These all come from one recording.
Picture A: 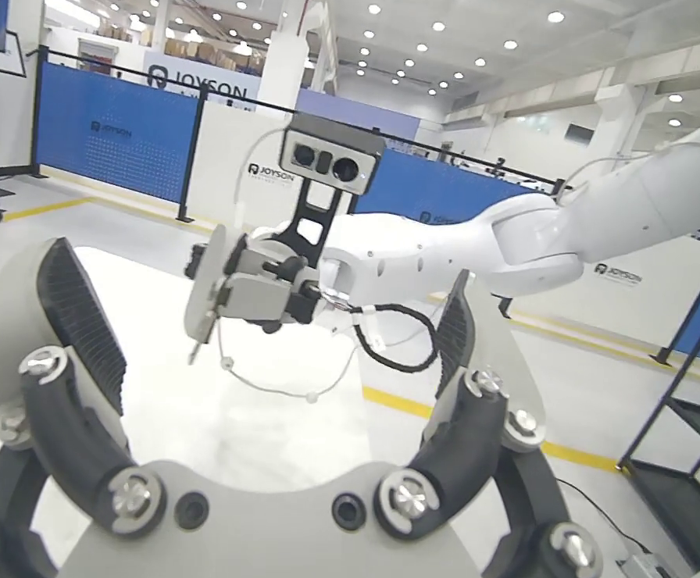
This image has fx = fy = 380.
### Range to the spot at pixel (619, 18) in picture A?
About 4.23 meters

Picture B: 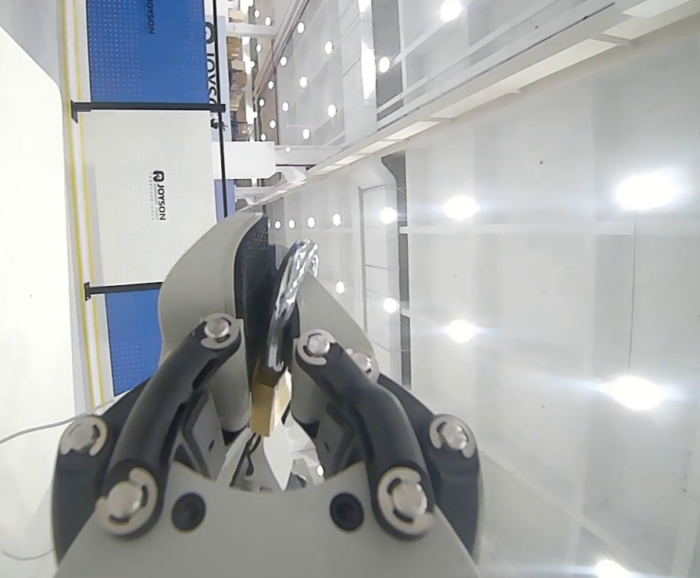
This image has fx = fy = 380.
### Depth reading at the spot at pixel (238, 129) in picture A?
About 3.02 meters

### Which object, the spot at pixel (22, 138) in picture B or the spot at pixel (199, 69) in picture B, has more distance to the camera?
The spot at pixel (199, 69) in picture B

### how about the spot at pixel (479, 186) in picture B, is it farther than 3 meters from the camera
Yes

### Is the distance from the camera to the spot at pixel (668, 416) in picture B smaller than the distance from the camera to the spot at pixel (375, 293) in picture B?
Yes

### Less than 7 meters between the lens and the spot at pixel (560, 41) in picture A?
Yes

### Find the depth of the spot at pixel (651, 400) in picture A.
About 3.01 meters

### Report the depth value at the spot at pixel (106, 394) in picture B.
About 2.96 meters

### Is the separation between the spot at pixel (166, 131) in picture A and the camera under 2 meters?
No

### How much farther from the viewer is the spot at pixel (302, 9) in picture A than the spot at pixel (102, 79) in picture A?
About 1.45 meters

